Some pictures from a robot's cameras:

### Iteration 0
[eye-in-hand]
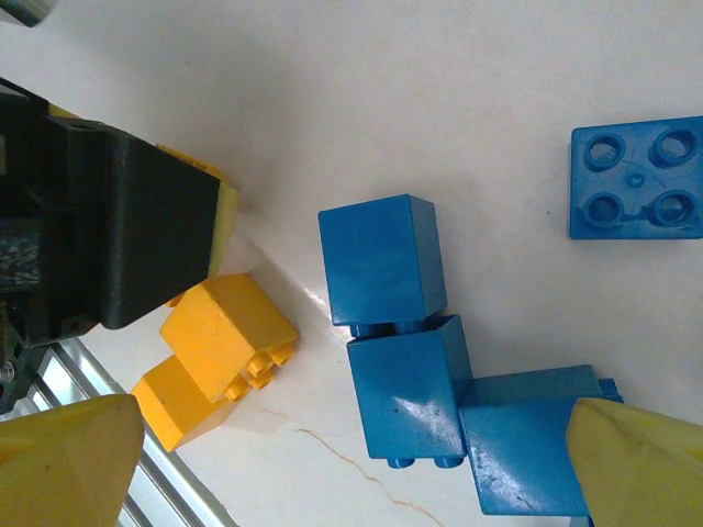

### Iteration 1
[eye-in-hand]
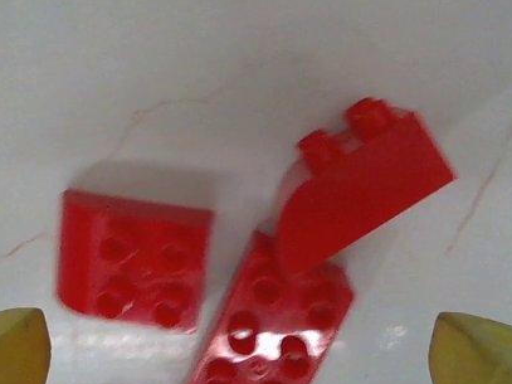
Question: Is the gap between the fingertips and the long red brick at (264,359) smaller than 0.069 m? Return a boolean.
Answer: True

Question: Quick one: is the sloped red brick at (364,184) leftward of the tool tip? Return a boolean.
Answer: False

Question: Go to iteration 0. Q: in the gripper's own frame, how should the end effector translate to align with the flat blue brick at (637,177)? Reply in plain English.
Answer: To point right at the flat blue brick at (637,177), I need to shift 0.076 m to the right and 0.041 m up.

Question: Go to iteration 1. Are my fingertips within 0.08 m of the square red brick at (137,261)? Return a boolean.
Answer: True

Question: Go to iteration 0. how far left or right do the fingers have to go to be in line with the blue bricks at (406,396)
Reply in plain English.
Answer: The TCP must translate sideways to align with the blue bricks at (406,396), by 0.016 m to the right.

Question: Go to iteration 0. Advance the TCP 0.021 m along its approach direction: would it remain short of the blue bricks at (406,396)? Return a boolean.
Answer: True

